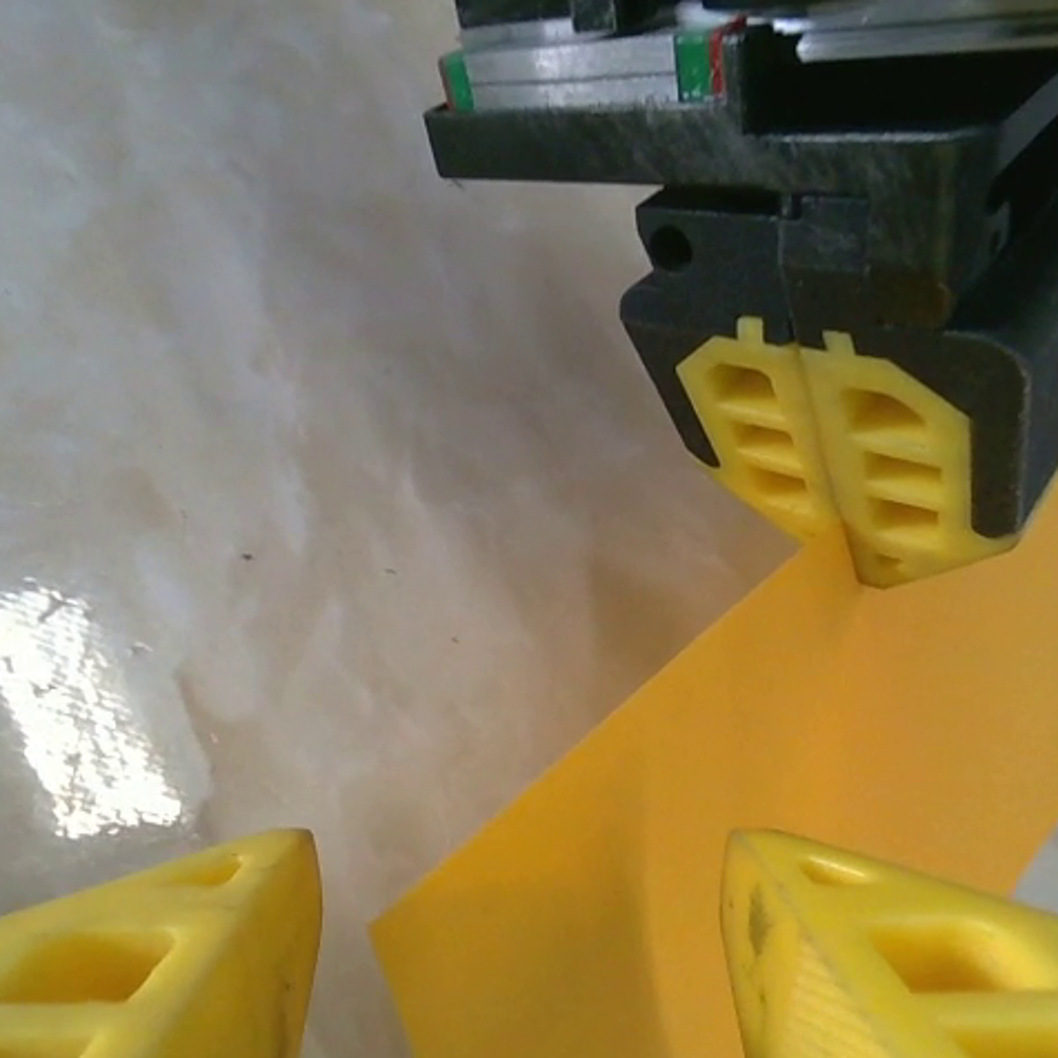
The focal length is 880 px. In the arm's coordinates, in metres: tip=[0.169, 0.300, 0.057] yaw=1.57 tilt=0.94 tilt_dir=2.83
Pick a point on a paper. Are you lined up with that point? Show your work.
Paper: pixel (874, 734)
Spot straight below the gripper: (456, 884)
Offset right in the picture ≈ 0.076 m
Offset up in the picture ≈ 0.025 m
Picture right, in the arm's axes = (cos(yaw), sin(yaw)) = (cos(1.57), sin(1.57)) = (0.001, 1.000)
Picture up, in the arm's axes = (-sin(yaw), cos(yaw)) = (-1.000, 0.001)
Move = offset right * picture right + offset up * picture up = 0.076 * (0.001, 1.000) + 0.025 * (-1.000, 0.001) = (-0.025, 0.076) m
New position = tip + move = (0.169, 0.300) + (-0.025, 0.076) = (0.144, 0.376) m
Length of the move = sqrt((-0.025)^2 + 0.076^2) = 0.080 m
Lined up (within 0.02 m)? 0.080 >= 0.02, so no
